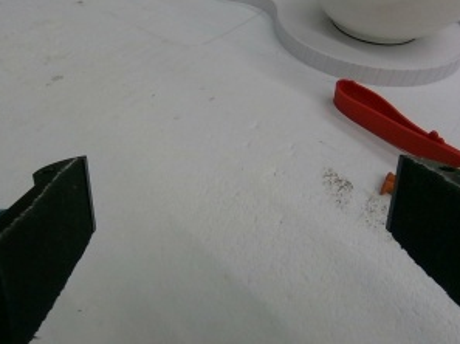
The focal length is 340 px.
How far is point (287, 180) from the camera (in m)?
0.197
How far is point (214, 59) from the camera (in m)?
0.286
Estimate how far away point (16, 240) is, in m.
0.064
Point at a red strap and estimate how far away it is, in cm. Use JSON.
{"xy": [394, 124], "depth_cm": 20.9}
